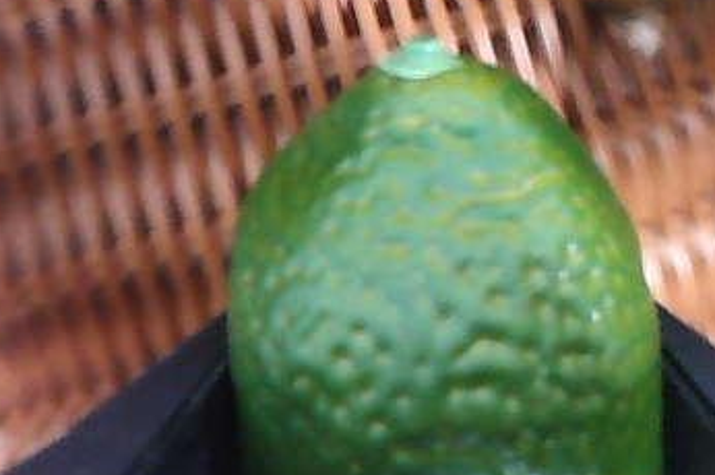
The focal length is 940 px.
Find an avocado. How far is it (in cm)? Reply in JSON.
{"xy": [447, 372], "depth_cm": 8.2}
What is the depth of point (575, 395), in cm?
8.4
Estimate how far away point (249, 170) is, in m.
0.154
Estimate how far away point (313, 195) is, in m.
0.091
